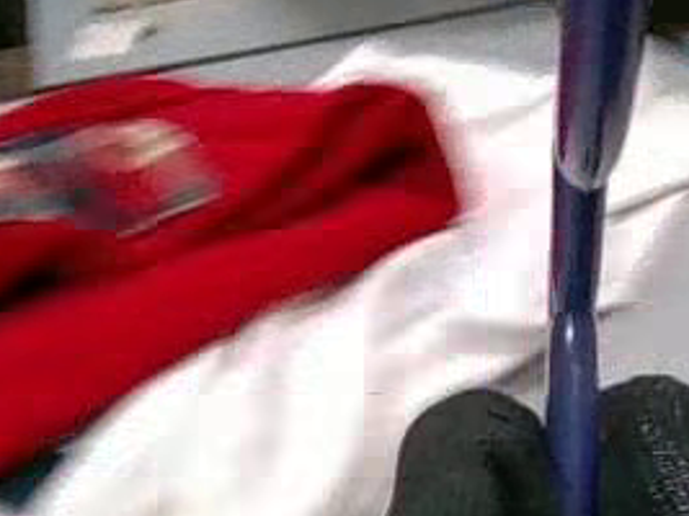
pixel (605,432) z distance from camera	8.3 centimetres
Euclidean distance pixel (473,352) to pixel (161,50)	56.8 centimetres
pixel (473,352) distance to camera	34.5 centimetres
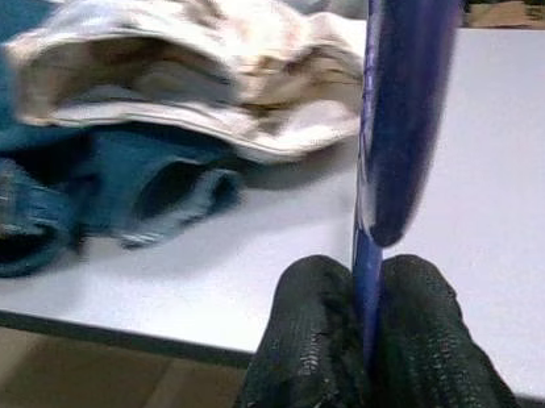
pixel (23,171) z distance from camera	36.8 centimetres
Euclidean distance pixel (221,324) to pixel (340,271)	23.7 centimetres
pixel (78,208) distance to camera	38.3 centimetres
